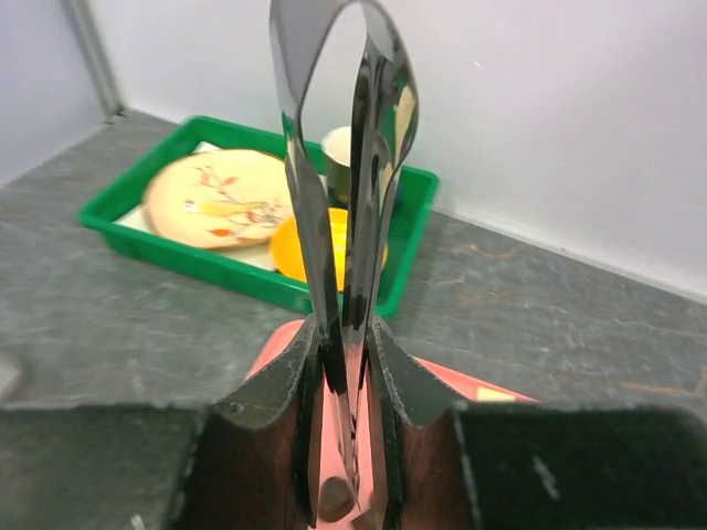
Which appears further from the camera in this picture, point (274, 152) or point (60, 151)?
point (60, 151)

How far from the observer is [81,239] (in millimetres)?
535

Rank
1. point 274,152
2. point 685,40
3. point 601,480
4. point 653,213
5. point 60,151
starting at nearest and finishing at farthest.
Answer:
point 601,480, point 685,40, point 653,213, point 274,152, point 60,151

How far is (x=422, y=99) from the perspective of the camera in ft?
1.790

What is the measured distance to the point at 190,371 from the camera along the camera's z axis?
0.425 m

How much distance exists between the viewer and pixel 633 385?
0.445 metres

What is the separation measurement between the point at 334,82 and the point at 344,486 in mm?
486

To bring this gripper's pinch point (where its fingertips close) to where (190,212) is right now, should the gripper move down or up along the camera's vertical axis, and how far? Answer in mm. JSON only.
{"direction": "up", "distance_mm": 88}

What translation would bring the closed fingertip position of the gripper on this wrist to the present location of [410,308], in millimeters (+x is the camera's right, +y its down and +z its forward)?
(69, 28, 345)

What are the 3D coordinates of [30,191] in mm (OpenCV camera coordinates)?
(-443, -102, 588)

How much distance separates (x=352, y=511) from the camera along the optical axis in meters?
0.347

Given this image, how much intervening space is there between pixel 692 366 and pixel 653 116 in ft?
0.895

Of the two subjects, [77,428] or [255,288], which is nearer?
[77,428]

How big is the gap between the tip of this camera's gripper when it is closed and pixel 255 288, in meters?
0.332

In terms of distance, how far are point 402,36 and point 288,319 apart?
353 mm

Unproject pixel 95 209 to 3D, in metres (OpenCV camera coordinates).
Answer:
(-0.293, -0.065, 0.491)

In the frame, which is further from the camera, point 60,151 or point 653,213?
point 60,151

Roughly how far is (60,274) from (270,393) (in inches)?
20.58

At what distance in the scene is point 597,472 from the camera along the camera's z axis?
0.100 feet

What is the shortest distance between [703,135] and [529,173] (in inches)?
6.88

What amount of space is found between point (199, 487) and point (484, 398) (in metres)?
0.409

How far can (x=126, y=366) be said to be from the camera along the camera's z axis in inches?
16.71

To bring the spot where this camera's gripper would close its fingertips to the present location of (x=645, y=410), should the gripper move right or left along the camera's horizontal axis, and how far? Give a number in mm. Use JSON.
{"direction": "right", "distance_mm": 25}

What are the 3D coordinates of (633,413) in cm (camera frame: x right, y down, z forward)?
(2.2, 1.2, 3.3)

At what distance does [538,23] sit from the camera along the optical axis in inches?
17.27

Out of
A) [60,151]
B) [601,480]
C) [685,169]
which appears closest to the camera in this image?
[601,480]

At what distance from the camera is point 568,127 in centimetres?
49.5
